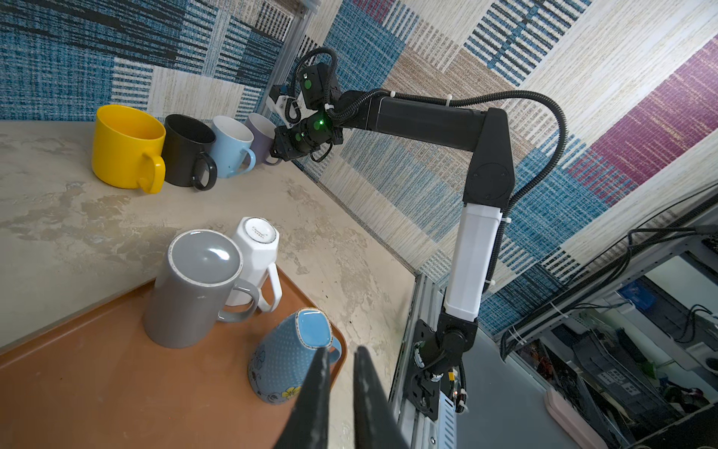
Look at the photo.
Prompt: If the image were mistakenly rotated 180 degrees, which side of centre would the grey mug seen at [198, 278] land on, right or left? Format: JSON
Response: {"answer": "right"}

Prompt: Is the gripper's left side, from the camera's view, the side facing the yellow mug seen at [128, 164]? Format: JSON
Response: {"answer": "yes"}

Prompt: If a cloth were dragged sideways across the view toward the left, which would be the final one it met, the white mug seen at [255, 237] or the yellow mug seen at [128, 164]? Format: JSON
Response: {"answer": "the yellow mug"}

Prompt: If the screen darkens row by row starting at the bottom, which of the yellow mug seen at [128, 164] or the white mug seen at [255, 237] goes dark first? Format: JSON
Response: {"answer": "the white mug"}

